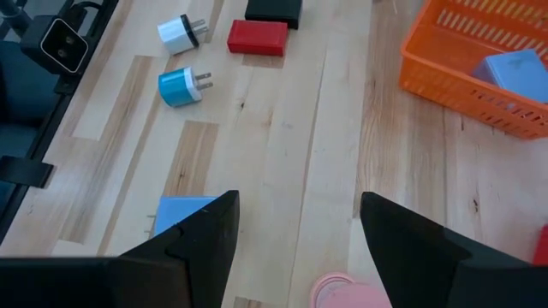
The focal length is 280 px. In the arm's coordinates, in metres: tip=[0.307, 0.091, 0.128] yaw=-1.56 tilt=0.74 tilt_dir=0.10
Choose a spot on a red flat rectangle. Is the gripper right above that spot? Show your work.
Red flat rectangle: at (257, 37)
Spot straight below the gripper: (300, 238)
Offset right in the picture ≈ -0.040 m
Offset up in the picture ≈ 0.205 m
Picture right, in the arm's axes = (cos(yaw), sin(yaw)) = (cos(-1.56), sin(-1.56)) = (0.011, -1.000)
Picture up, in the arm's axes = (-sin(yaw), cos(yaw)) = (1.000, 0.011)
Move = offset right × picture right + offset up × picture up = -0.040 × (0.011, -1.000) + 0.205 × (1.000, 0.011) = (0.205, 0.042) m
Goal = tip + move = (0.307, 0.091) + (0.205, 0.042) = (0.512, 0.133) m
Distance to move = √(0.205² + 0.042²) = 0.209 m
Lined up (within 0.02 m)? 0.209 ≥ 0.02, so no
